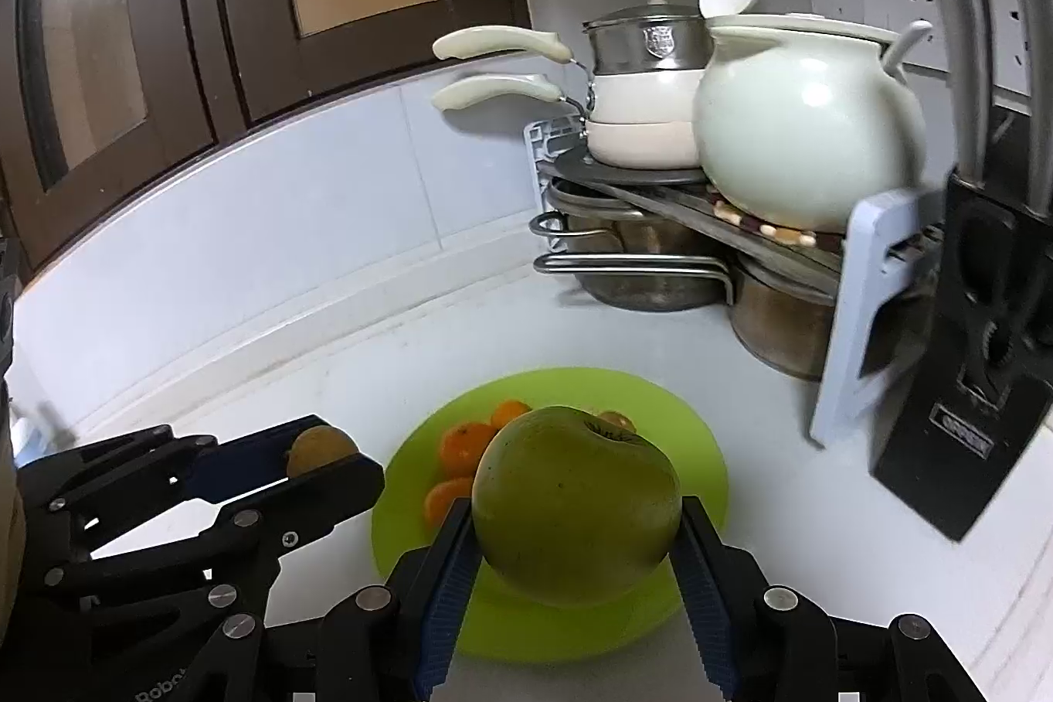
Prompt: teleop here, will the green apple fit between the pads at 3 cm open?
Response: no

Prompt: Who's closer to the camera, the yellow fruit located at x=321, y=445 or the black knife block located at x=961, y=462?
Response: the yellow fruit

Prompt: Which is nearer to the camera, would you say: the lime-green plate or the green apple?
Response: the green apple

